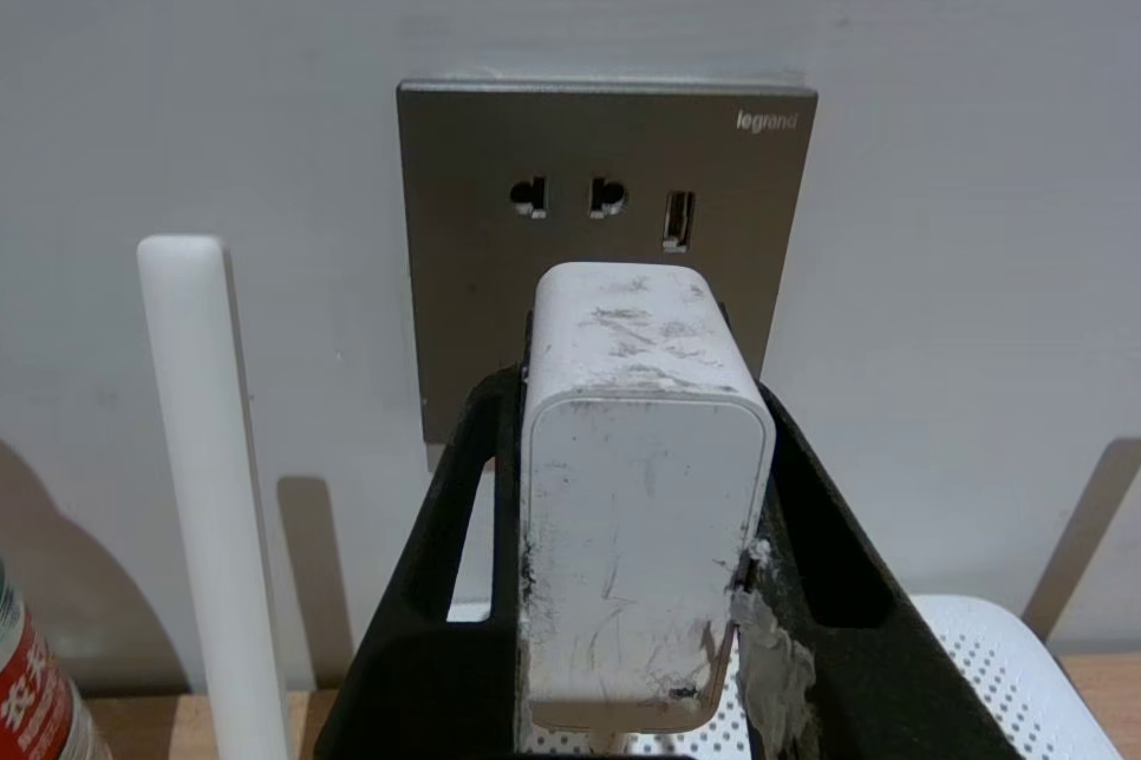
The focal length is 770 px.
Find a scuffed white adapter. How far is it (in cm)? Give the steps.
Pixel: (644, 497)
Edge pixels: (520, 504), (762, 507)
Size in the image = sqrt((762 - 520)**2 + (507 - 504)**2) = 242 px
Physical size ~ 2.9 cm
Depth = focal length * physical size / size in the image = 770 * 2.9 / 242 = 9.2 cm
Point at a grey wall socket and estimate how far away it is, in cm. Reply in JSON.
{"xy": [606, 214], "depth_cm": 17.4}
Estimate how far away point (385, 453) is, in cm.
21.5
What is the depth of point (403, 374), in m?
0.202
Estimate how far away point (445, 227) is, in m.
0.172
